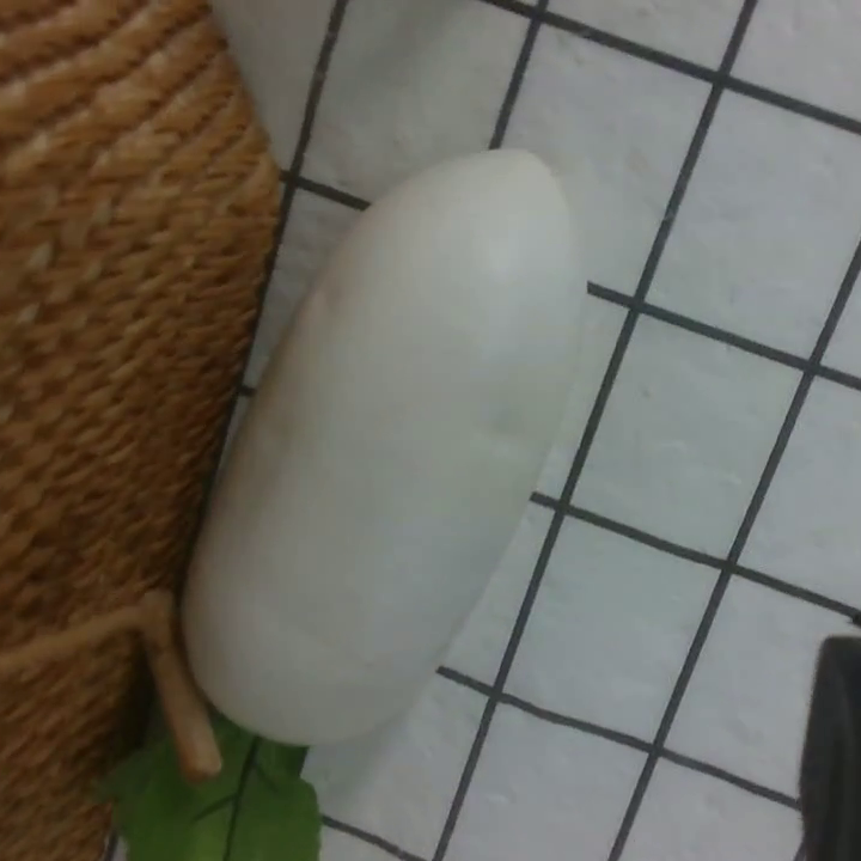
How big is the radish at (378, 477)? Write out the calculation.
True size: about 12.7 cm
Endpoints: (260, 734), (529, 153)
Size in pixels = sqrt((529 - 260)^2 + (734 - 153)^2) = 640 px
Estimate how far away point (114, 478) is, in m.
0.193
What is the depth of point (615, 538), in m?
0.230
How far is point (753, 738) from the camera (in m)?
0.235
